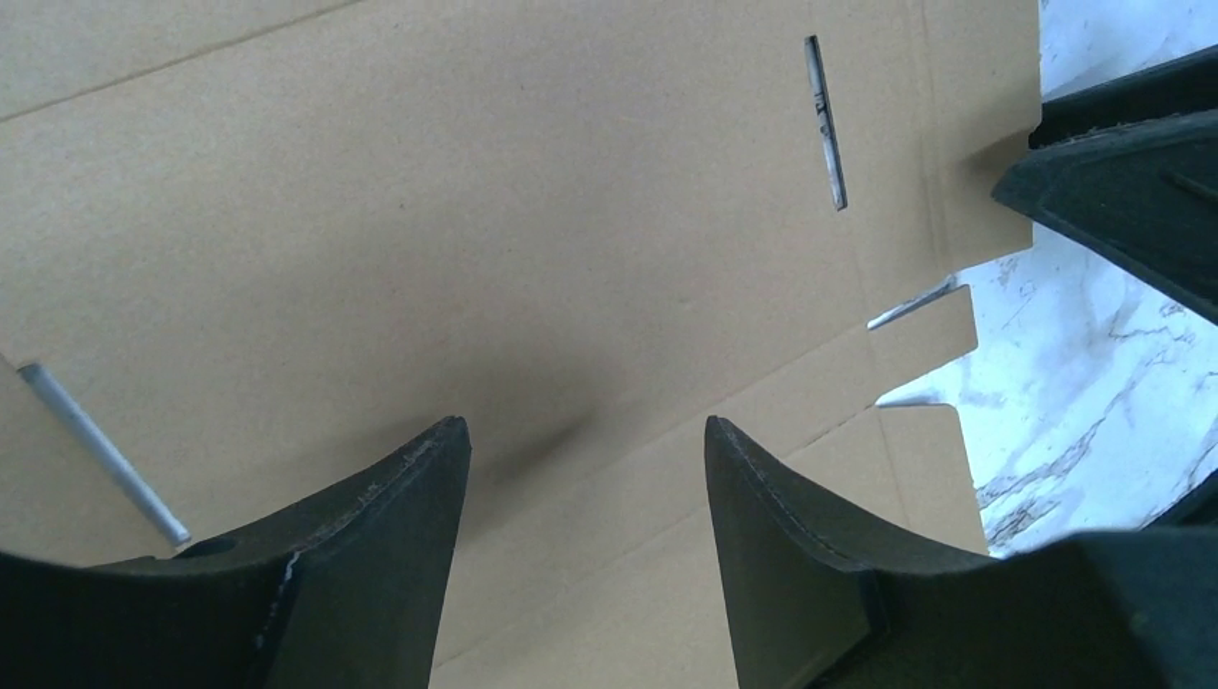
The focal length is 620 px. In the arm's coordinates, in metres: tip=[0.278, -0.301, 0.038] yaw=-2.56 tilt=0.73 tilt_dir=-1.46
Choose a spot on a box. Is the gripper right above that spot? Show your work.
Box: at (424, 211)
Where the gripper would land: (555, 402)
Offset right in the image ~ -0.031 m
Offset up in the image ~ 0.051 m
Image right, in the arm's axes = (cos(yaw), sin(yaw)) = (cos(-2.56), sin(-2.56)) = (-0.836, -0.549)
Image up, in the arm's axes = (-sin(yaw), cos(yaw)) = (0.549, -0.836)
Move = offset right * image right + offset up * image up = -0.031 * (-0.836, -0.549) + 0.051 * (0.549, -0.836) = (0.054, -0.026) m
Goal = tip + move = (0.278, -0.301) + (0.054, -0.026) = (0.332, -0.327) m
Length of the move = sqrt(0.054**2 + (-0.026)**2) = 0.060 m
Lined up (within 0.02 m)? 0.060 >= 0.02, so no
